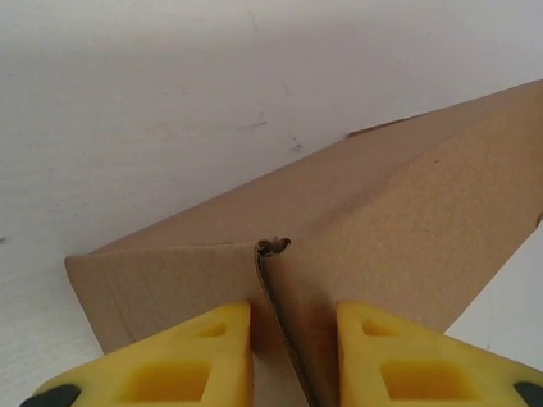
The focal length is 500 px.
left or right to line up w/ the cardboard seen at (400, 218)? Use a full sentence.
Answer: In this image, the cardboard seen at (400, 218) sits on the gripper's right.
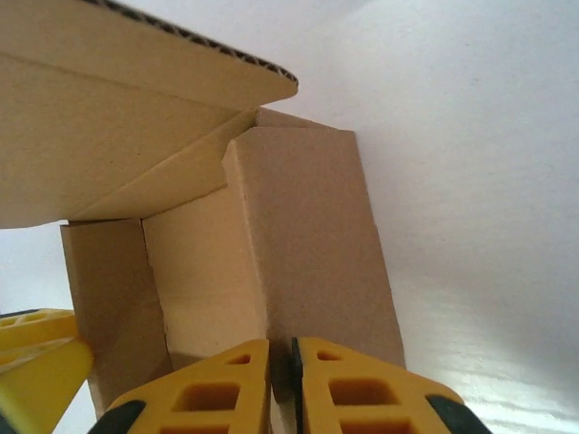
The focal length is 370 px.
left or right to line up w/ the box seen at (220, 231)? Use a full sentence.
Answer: In this image, the box seen at (220, 231) sits on the gripper's left.
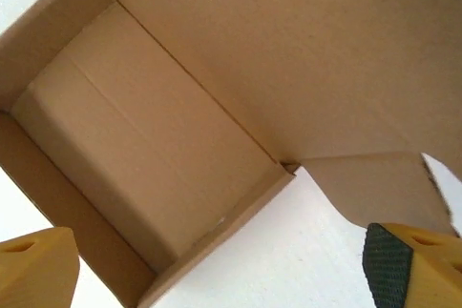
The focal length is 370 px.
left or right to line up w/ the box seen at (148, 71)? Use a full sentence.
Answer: In this image, the box seen at (148, 71) sits on the gripper's left.
